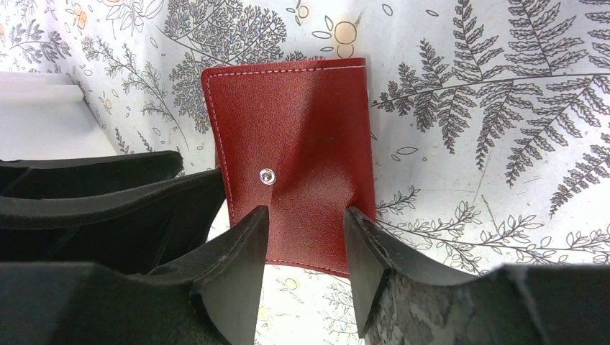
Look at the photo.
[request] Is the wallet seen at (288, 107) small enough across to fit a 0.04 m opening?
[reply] no
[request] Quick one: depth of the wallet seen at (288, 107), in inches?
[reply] The wallet seen at (288, 107) sits about 5.4 in away.
